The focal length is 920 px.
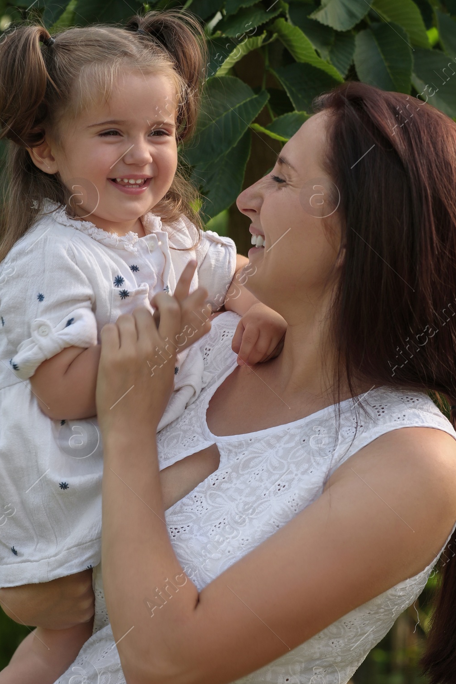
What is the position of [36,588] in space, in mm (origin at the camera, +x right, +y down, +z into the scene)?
(-279, 359, 1335)

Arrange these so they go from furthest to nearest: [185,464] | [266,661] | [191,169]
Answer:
[191,169], [185,464], [266,661]

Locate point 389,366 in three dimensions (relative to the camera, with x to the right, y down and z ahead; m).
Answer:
(0.22, 0.03, 1.25)

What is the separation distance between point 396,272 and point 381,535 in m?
0.34

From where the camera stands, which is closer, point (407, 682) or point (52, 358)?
point (52, 358)

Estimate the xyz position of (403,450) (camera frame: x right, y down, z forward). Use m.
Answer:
(0.22, 0.13, 1.14)

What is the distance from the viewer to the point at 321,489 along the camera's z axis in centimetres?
120

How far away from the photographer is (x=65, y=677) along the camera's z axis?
1.32 m

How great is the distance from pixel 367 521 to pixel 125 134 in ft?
2.27

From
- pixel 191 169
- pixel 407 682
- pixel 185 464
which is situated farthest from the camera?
pixel 407 682

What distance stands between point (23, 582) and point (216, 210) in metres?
0.63

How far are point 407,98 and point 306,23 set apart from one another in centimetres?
26

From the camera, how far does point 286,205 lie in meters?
1.27

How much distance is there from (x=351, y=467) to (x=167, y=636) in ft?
0.99

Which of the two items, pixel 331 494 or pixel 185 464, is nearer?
pixel 331 494

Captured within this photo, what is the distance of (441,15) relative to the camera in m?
1.60

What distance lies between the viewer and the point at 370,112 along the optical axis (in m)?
1.24

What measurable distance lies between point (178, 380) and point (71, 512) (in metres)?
0.26

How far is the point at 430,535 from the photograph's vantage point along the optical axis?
3.70 feet

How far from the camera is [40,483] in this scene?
1.32 meters

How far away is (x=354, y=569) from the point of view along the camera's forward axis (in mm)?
1091

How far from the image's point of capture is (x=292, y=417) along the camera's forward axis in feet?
4.30

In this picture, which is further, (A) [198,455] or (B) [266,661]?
(A) [198,455]
